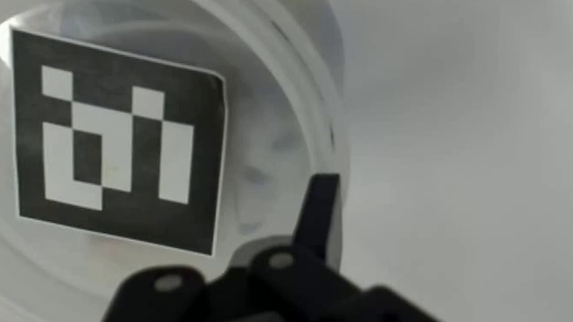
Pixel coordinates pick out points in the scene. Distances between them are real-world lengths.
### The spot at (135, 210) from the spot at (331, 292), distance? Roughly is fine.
About 10 cm apart.

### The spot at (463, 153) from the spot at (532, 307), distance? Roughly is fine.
About 8 cm apart.

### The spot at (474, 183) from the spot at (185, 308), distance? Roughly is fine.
About 16 cm apart.

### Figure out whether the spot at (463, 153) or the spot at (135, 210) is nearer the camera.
That's the spot at (135, 210).

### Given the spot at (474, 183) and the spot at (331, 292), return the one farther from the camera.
The spot at (474, 183) is the farther one.

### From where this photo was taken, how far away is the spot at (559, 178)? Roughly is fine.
The spot at (559, 178) sits about 23 cm away.

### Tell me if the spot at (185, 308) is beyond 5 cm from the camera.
Yes.

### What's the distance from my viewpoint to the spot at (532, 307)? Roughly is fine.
It's roughly 27 cm from the lens.

